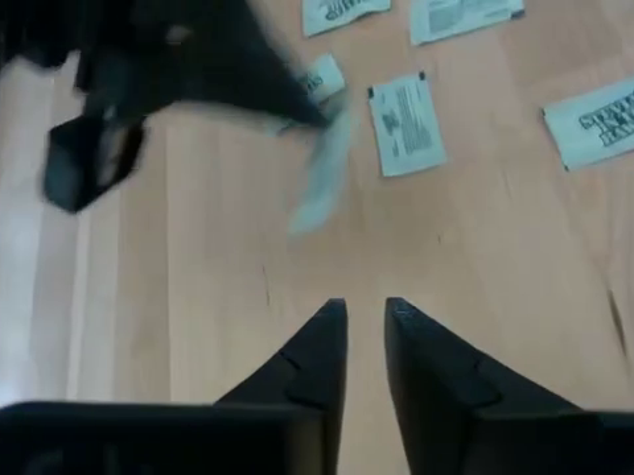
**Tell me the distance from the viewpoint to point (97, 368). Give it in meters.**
About 0.29 meters.

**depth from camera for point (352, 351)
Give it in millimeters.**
That's 223 millimeters.

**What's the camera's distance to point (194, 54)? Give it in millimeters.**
It's about 157 millimeters away.

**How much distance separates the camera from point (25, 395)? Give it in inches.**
About 12 inches from the camera.

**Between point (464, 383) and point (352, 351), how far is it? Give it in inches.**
Just about 6 inches.

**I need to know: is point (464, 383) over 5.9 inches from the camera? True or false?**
false

